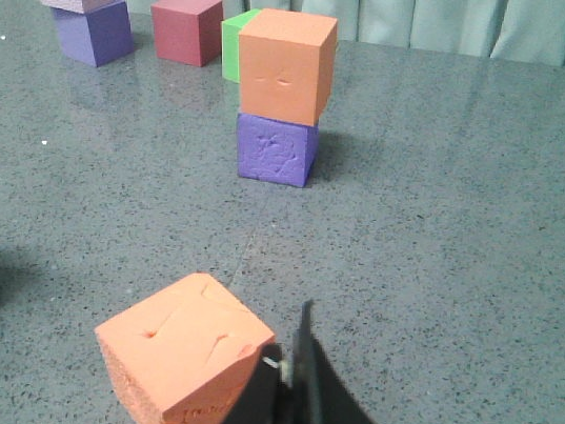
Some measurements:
### Can I get the width of the pebbly block located at (277,149)?
About 6.5 centimeters

### checking depth order, the pebbly block located at (277,149) or the orange cube located at (286,47) nearer the camera?
The orange cube

